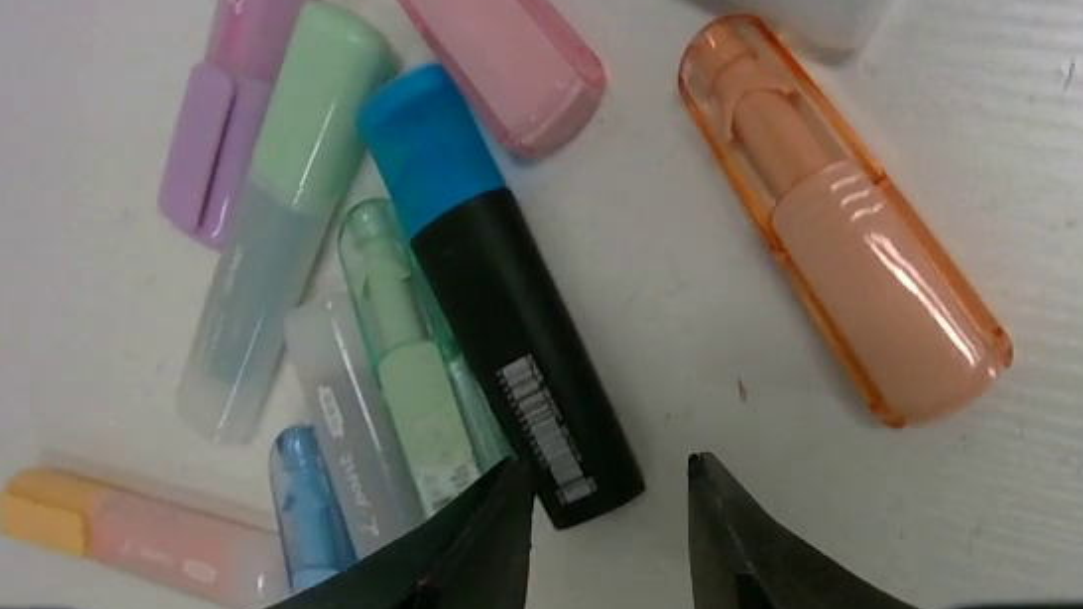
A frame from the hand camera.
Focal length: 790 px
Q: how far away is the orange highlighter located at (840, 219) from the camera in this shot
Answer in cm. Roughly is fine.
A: 14 centimetres.
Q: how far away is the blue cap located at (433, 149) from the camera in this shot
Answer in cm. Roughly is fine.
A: 17 centimetres.
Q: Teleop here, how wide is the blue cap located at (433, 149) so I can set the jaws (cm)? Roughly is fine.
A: 2 centimetres.
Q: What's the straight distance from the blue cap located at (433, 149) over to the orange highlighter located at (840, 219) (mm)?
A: 87 millimetres.
